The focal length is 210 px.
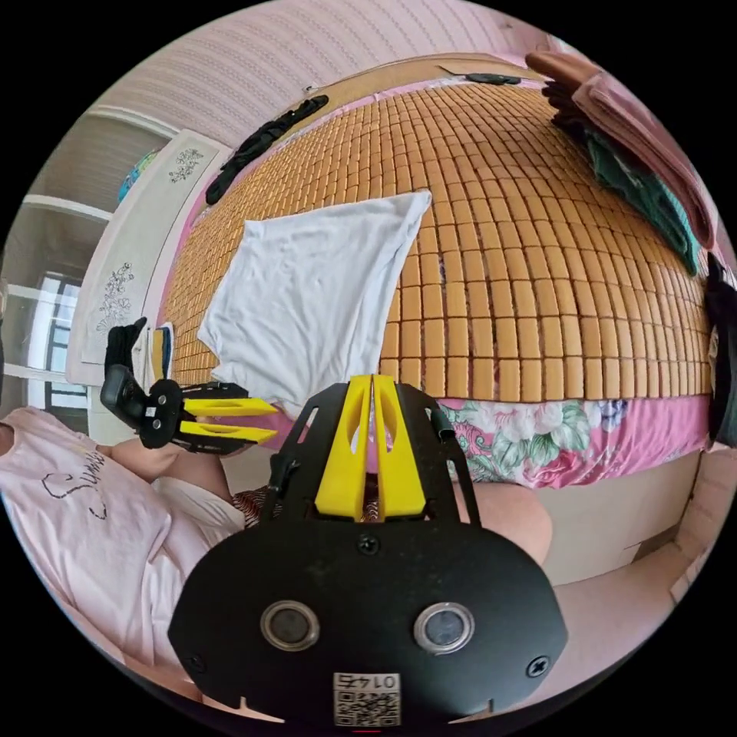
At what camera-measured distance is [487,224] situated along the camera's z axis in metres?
0.181

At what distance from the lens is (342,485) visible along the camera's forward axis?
63 mm

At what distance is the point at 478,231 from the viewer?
188mm

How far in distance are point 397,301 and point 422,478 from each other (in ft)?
0.630

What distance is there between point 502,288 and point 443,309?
0.063m

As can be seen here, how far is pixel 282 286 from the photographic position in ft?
0.999

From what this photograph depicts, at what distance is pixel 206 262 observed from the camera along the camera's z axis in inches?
19.57

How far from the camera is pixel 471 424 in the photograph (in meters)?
0.185

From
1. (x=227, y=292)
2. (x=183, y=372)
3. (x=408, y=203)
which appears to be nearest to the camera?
(x=408, y=203)

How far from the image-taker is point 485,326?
181mm

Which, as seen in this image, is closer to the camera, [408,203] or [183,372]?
[408,203]

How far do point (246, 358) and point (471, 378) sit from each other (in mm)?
333

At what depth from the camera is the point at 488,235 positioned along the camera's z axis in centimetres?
18.0

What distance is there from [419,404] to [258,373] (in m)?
0.292

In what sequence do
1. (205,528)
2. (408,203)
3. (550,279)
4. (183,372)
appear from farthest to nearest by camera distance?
(183,372) → (205,528) → (408,203) → (550,279)

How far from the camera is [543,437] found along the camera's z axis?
6.09 inches

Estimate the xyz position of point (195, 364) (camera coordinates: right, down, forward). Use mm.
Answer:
(-434, -29, 432)

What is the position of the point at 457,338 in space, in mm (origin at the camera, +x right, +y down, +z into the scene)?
(83, -35, 192)

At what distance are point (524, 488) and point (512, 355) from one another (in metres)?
0.146

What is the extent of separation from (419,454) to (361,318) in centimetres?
18.8

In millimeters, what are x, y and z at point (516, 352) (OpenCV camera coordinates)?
(132, -21, 167)

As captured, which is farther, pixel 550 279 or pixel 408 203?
pixel 408 203

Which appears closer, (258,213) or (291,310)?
(291,310)
